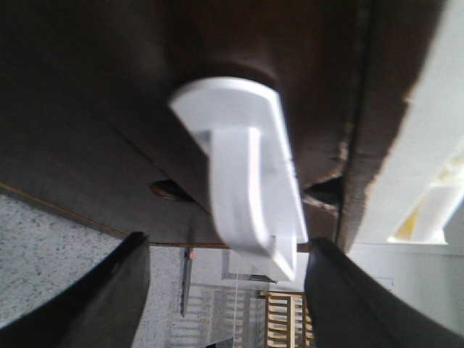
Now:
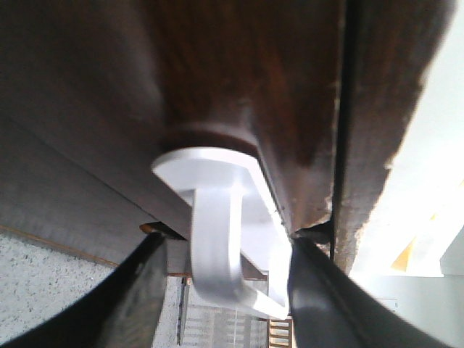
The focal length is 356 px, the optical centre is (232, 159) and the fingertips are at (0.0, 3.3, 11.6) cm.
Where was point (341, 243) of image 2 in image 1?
[350, 202]
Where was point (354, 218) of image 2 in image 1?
[367, 169]
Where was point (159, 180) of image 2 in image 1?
[174, 119]
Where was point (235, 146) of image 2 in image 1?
[255, 77]
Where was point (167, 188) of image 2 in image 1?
[183, 129]
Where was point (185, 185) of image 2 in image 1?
[202, 124]
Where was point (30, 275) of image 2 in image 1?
[37, 240]
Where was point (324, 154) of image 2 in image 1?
[343, 87]
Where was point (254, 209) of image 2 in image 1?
[270, 156]
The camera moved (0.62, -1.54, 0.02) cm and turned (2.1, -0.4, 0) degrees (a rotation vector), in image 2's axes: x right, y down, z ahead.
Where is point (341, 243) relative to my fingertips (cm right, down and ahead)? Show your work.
In image 1: (350, 202)
Lens distortion: small
Corrected for the turn = (350, 202) rotated by (-2.1, 0.4, 0) degrees = (353, 215)
Disparity in y = 215 - 243 = -28 px
Pixels from centre = 215 - 159 = 56 px
Depth = (focal length * move down - pixels from centre * move ahead) / disparity = (356 * (-1.54) - 56 * 0.02) / (-28) = (-548.24 - 1.12) / (-28) = -549.36 / (-28) = 19.6 cm
Right of the camera = (x - centre x) * depth / focal length = (341 - 232) * 19.6 / 356 = 6.0 cm
Down from the camera = (y - centre y) * depth / focal length = (243 - 159) * 19.6 / 356 = 4.6 cm
Offset = (right, down, depth) - fingertips = (6.0, 4.6, 19.6) - (0.0, 3.3, 11.6) = (6.0, 1.3, 8.0) cm
Would the fingertips close on that exact spot? no
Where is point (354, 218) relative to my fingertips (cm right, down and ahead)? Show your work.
In image 1: (367, 169)
Lens distortion: small
Corrected for the turn = (367, 169) rotated by (-2.1, 0.4, 0) degrees = (370, 182)
Disparity in y = 182 - 218 = -36 px
Pixels from centre = 182 - 159 = 23 px
Depth = (focal length * move down - pixels from centre * move ahead) / disparity = (356 * (-1.54) - 23 * 0.02) / (-36) = (-548.24 - 0.46) / (-36) = -548.7 / (-36) = 15.2 cm
Right of the camera = (x - centre x) * depth / focal length = (354 - 232) * 15.2 / 356 = 5.2 cm
Down from the camera = (y - centre y) * depth / focal length = (218 - 159) * 15.2 / 356 = 2.5 cm
Offset = (right, down, depth) - fingertips = (5.2, 2.5, 15.2) - (0.0, 3.3, 11.6) = (5.2, -0.8, 3.6) cm
Would the fingertips close on that exact spot? no
